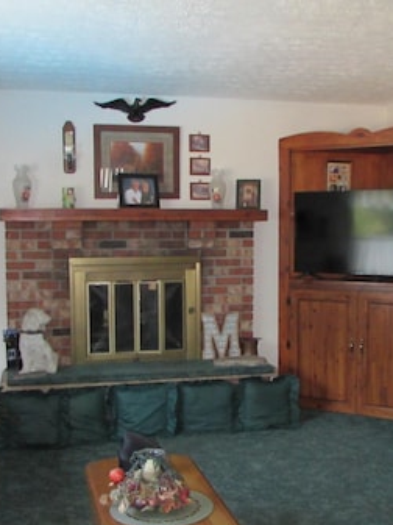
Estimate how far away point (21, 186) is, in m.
4.871
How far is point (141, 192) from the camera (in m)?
5.059
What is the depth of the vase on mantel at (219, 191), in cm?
522.3
